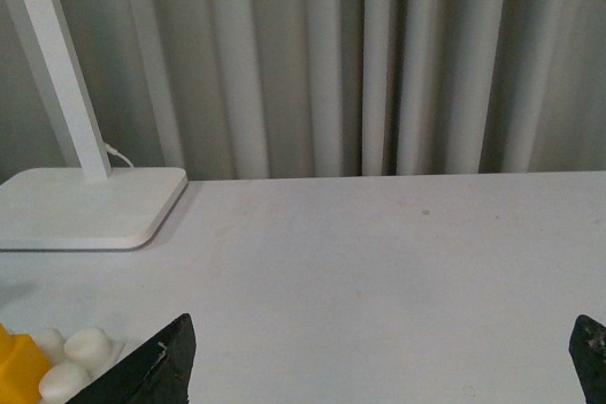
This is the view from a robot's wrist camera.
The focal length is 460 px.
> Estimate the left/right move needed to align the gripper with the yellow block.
left 19.5 cm
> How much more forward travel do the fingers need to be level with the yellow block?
10.5 cm
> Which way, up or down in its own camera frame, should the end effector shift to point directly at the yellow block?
down
